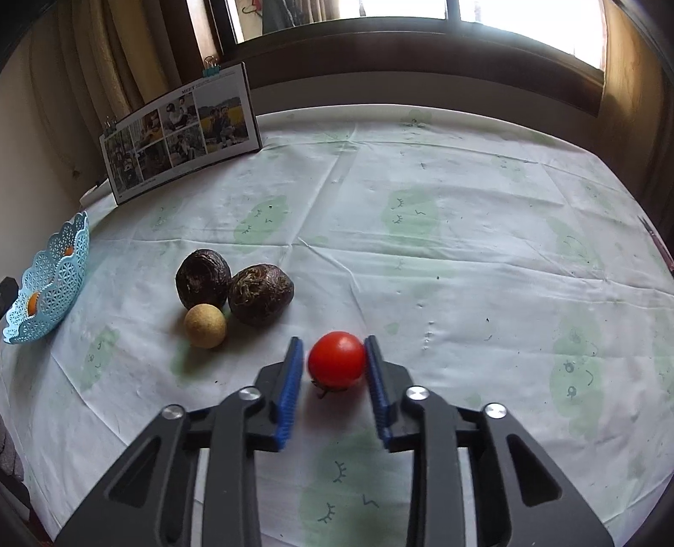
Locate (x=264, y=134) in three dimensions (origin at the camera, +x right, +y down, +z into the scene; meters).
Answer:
(-0.115, -0.224, 0.367)

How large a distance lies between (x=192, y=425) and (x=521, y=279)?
18.8 centimetres

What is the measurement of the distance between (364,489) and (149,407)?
13.3cm

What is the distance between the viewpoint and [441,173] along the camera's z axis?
0.751ft

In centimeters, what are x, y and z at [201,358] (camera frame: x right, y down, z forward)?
(-8.1, 5.1, 13.5)

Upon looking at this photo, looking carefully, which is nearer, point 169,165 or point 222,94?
point 222,94

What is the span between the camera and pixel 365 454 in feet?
0.309

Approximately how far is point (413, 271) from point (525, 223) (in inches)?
4.61

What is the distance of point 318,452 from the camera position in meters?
0.097

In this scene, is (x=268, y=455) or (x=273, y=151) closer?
(x=268, y=455)

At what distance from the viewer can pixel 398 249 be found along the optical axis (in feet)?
0.560

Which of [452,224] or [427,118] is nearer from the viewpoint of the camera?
[452,224]

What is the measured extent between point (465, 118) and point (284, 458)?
436 millimetres

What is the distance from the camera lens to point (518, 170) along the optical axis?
0.226m

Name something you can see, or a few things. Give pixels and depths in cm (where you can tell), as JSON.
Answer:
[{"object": "small tan round fruit", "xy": [204, 325], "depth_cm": 12.8}, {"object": "red tomato", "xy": [335, 358], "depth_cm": 10.3}, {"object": "thin stick", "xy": [664, 252]}, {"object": "basket", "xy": [54, 277]}]

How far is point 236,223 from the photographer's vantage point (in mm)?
218

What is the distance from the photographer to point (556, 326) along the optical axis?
0.114m

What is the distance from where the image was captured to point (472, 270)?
151mm
